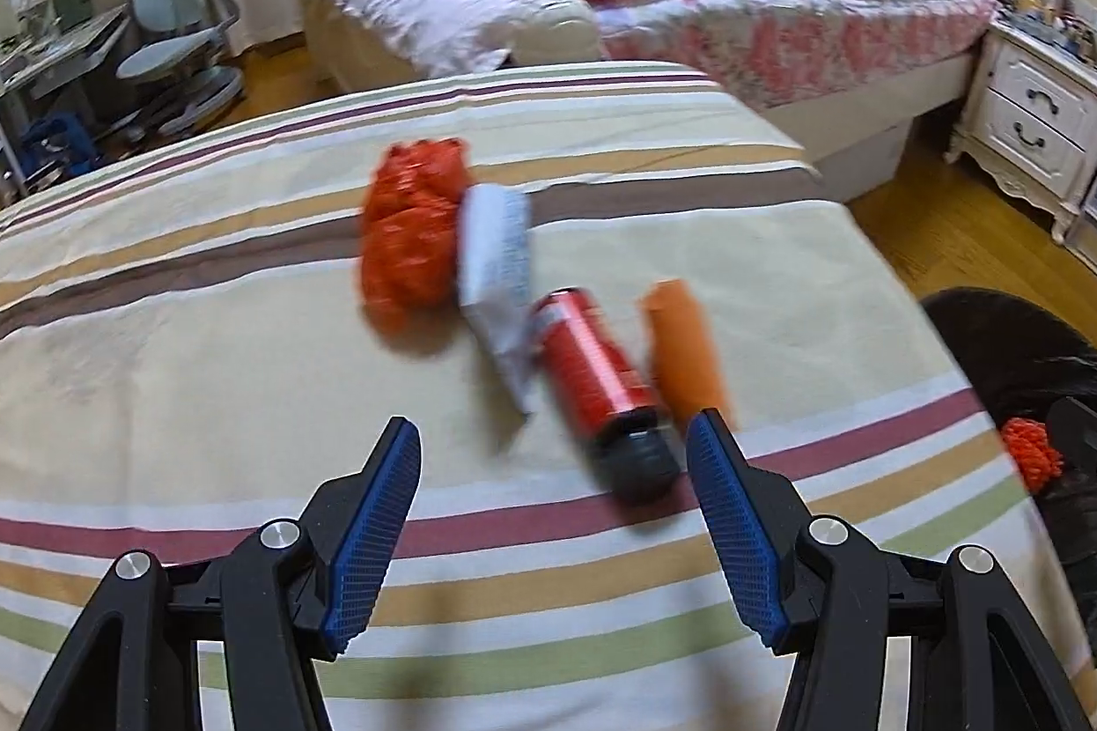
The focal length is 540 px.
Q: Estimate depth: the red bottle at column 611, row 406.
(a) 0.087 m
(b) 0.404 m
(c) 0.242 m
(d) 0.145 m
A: (d) 0.145 m
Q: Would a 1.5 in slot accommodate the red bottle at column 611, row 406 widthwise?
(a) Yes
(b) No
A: (a) Yes
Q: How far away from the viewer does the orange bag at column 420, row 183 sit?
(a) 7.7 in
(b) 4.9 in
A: (a) 7.7 in
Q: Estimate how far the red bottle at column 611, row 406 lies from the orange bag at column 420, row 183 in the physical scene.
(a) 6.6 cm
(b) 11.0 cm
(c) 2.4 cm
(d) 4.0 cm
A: (b) 11.0 cm
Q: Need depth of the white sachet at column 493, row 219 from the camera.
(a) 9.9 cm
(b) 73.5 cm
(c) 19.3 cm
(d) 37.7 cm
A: (c) 19.3 cm
